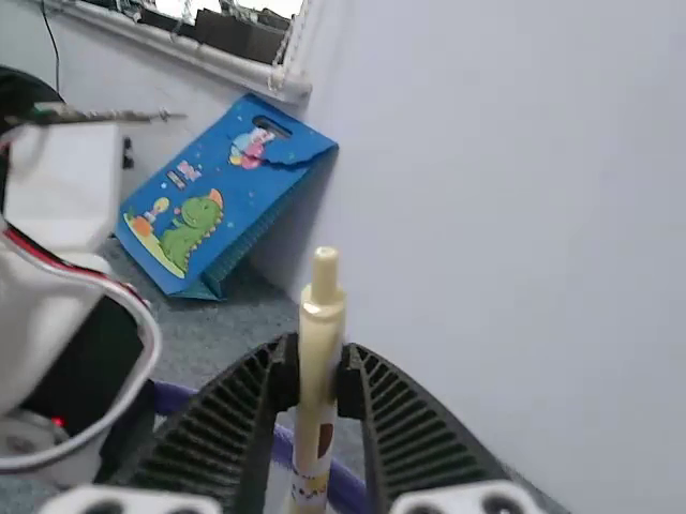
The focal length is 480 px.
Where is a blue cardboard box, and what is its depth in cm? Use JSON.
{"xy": [200, 213], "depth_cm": 60.2}
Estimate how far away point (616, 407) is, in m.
0.42
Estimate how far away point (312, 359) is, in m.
0.12
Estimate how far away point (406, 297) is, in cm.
54.3
